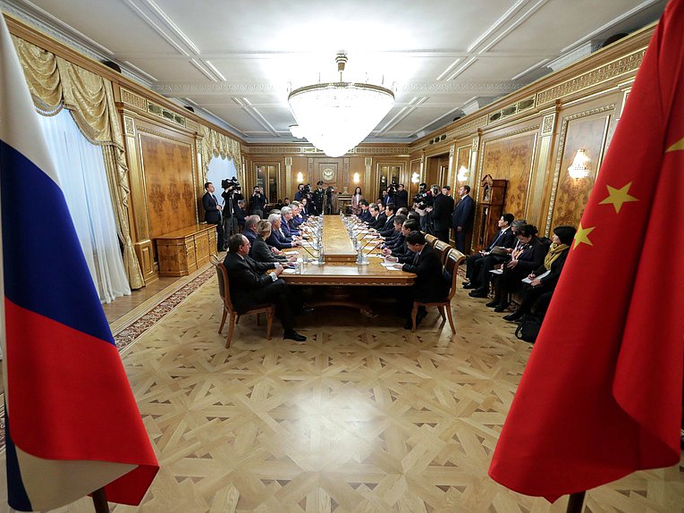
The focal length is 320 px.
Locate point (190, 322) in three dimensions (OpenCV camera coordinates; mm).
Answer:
(-1941, 840, 4066)

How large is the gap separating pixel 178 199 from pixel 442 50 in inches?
218

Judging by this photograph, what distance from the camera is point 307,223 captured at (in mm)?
8389

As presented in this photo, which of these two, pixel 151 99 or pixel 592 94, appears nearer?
pixel 592 94

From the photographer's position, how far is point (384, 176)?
13685 millimetres

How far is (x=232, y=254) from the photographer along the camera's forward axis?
3503 millimetres

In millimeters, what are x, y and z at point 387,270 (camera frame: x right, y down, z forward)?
(534, 166, 3916)

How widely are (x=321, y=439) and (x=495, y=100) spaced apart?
690 centimetres

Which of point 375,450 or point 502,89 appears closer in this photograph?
point 375,450

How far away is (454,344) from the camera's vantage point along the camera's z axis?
372 centimetres

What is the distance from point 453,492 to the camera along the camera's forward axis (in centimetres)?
192

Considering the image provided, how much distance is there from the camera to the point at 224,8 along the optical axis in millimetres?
3199

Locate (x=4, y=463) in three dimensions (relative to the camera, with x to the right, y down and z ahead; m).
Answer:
(-2.18, 1.33, 2.00)

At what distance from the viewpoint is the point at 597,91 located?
4.26m

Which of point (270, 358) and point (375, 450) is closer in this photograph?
point (375, 450)

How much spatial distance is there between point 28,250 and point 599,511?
2.83 m

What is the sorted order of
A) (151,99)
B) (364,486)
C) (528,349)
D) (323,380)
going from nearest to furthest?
1. (364,486)
2. (323,380)
3. (528,349)
4. (151,99)

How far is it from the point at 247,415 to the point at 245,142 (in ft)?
39.3

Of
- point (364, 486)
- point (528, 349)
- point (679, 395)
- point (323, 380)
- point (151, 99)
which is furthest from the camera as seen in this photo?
point (151, 99)

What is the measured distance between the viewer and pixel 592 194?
920 mm

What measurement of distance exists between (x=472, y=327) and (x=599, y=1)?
357 centimetres

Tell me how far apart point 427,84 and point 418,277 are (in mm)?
3790

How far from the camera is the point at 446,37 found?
12.9ft
